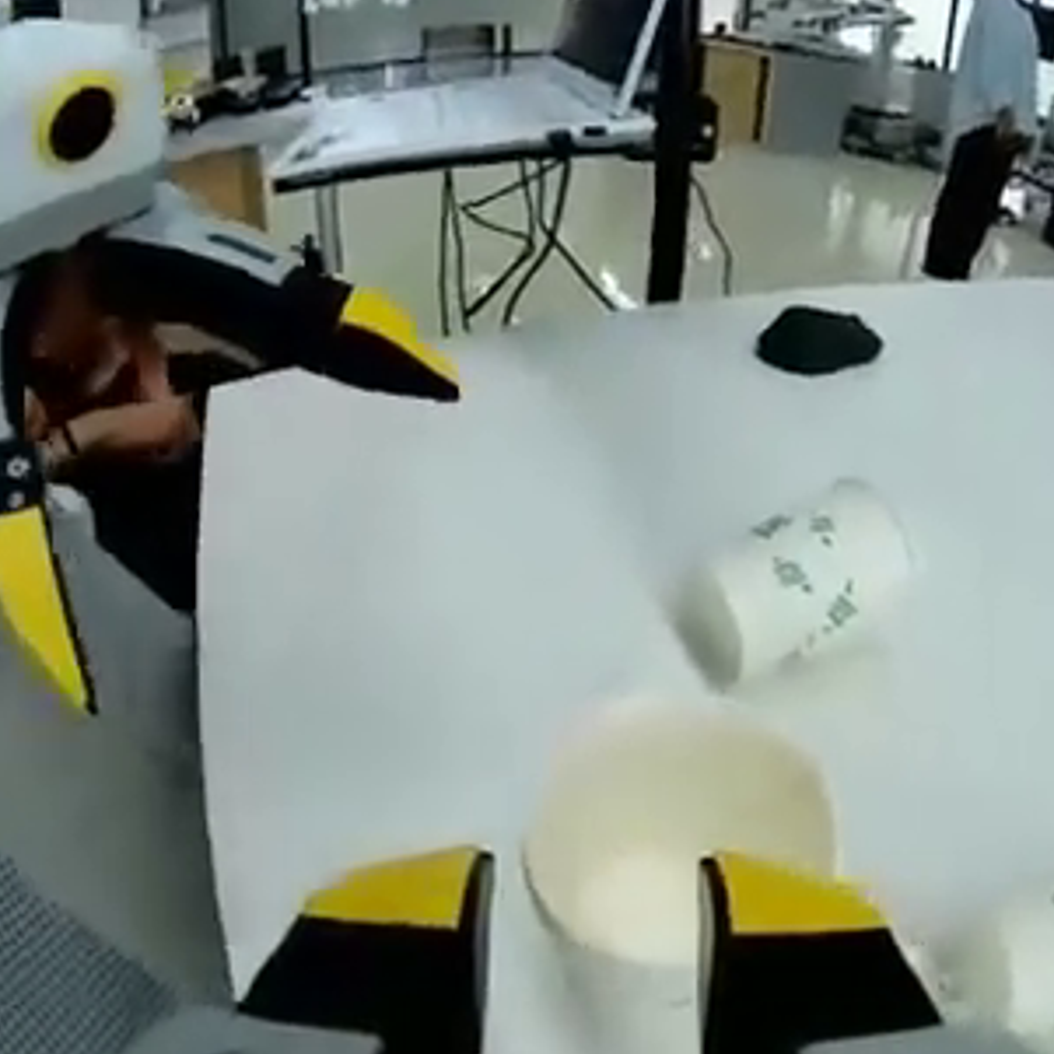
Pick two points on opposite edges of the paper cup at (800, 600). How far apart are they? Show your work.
Real size ~ 5.8 cm
Endpoints: (761, 521), (824, 647)
Apparent size = sqrt((824 - 761)**2 + (647 - 521)**2) = 141 px
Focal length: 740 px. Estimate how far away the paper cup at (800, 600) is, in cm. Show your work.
Depth = focal length * real size / apparent size = 740 * 5.8 / 141 = 30.4 cm
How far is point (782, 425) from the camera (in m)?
0.463
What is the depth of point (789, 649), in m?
0.286
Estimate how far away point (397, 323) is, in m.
0.234
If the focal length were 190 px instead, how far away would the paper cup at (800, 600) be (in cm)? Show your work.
Depth = focal length * real size / apparent size = 190 * 5.8 / 141 = 7.8 cm
